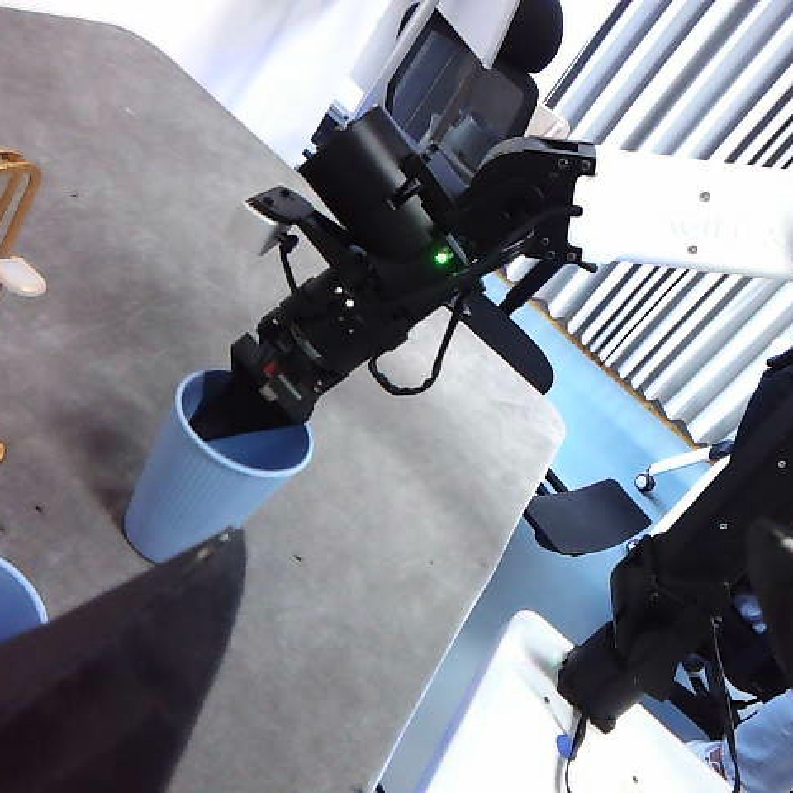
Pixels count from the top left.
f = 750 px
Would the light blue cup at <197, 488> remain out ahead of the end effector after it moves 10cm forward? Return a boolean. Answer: True
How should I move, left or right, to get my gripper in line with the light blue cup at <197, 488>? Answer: Left, that's it.
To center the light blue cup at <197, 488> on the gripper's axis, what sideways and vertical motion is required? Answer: It's 16.9cm left and 12.3cm down.
